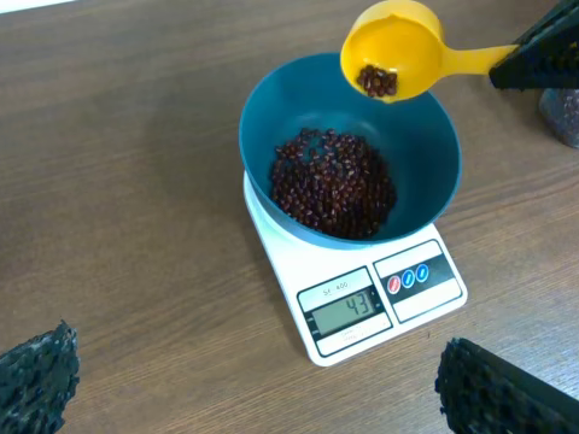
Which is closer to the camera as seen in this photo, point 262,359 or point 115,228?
point 262,359

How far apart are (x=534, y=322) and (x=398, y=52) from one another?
0.916ft

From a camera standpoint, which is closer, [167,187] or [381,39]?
[381,39]

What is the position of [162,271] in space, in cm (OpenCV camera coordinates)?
(-11.2, 4.8, 33.8)

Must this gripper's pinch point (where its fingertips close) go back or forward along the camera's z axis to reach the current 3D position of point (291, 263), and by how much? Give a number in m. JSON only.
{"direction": "forward", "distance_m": 0.238}

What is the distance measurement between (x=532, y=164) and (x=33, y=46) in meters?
0.574

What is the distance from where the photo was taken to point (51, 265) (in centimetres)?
32.6

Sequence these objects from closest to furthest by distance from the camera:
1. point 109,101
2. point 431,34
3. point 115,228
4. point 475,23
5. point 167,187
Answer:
point 431,34
point 115,228
point 167,187
point 109,101
point 475,23

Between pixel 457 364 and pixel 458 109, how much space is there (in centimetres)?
43.4

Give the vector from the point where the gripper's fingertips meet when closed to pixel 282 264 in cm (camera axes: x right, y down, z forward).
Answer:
(0.1, 0.6, 23.7)

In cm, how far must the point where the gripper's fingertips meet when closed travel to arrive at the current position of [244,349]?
24.1

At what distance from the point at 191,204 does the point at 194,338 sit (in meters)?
0.124

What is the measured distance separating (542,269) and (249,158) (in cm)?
30.8

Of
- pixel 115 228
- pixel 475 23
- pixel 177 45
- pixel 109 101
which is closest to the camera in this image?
pixel 115 228

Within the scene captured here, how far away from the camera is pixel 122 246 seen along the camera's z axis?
1.122 feet

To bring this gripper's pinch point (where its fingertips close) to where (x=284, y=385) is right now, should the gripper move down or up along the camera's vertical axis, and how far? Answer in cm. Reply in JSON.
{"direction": "down", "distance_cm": 10.2}

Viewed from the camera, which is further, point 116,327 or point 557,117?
point 557,117

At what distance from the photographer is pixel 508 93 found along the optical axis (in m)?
0.489

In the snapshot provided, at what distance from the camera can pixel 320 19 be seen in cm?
50.0

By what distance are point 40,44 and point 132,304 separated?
325 millimetres

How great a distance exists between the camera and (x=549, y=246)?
40.7cm

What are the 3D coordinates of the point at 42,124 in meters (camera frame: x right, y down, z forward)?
(-0.251, -0.094, 0.381)

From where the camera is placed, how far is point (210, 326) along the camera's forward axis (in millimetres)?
325

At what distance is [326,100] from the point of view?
0.362 meters

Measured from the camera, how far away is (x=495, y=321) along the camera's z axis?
0.365 m

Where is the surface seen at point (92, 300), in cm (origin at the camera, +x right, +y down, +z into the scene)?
(-16.7, 7.1, 31.9)

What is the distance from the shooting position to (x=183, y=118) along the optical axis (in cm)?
40.8
